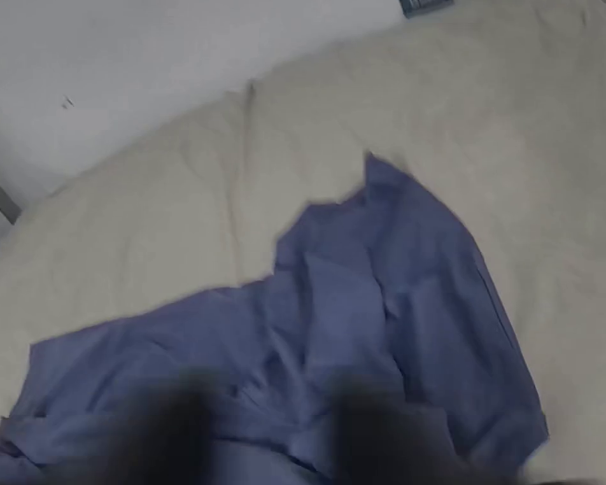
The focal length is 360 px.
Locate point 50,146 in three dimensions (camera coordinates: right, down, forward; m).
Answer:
(-1.019, -0.377, 1.190)

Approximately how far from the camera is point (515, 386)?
0.212 m

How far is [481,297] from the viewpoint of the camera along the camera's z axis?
27.0 centimetres

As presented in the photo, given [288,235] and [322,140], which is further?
[322,140]

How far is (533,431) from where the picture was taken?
0.185 meters

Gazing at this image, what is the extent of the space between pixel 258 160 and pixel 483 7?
720mm

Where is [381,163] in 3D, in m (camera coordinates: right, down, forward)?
(0.098, -0.096, 0.432)

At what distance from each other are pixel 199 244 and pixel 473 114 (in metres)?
0.428

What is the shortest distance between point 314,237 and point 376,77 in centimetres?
43.6

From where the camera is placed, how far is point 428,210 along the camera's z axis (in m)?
0.342

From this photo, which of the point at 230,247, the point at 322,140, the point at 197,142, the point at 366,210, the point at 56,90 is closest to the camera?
the point at 366,210

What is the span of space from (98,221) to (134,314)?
0.402 m

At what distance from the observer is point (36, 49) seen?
923 millimetres

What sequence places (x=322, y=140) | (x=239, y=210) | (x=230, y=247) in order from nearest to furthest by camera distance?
(x=230, y=247) < (x=239, y=210) < (x=322, y=140)

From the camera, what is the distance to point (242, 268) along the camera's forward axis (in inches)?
17.17

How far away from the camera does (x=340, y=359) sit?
0.280 meters

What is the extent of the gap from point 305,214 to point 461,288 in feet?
0.696

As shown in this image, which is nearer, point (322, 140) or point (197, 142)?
point (322, 140)

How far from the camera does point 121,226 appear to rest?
0.658m

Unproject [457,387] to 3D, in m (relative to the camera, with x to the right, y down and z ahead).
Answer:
(0.109, 0.103, 0.229)

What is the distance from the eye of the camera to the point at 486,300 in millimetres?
268

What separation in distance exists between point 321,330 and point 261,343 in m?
0.063
